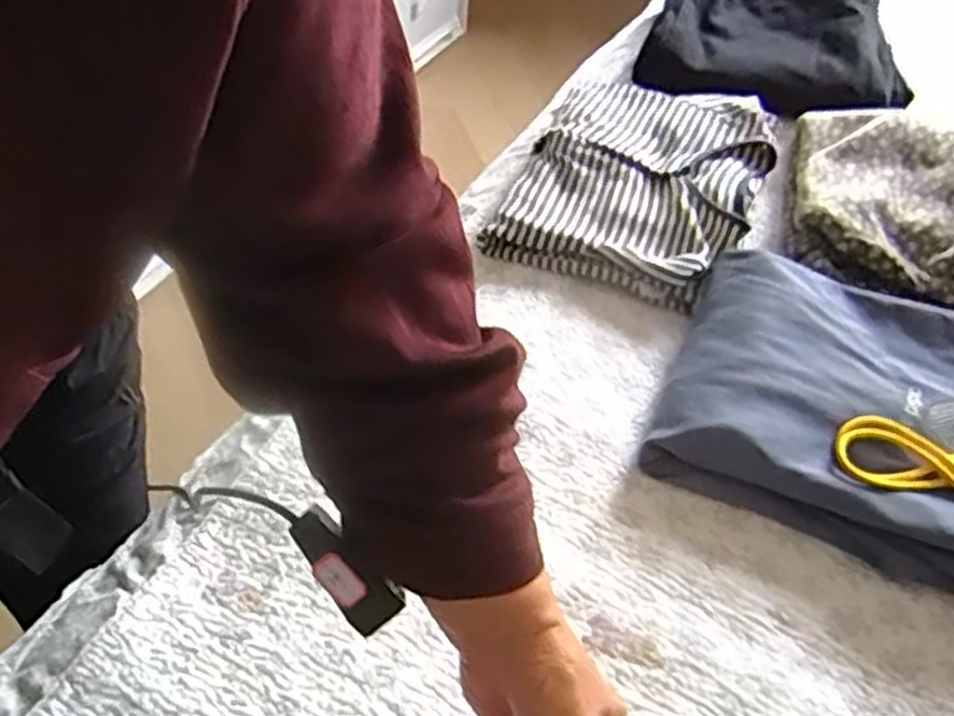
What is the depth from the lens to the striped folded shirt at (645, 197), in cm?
77.1
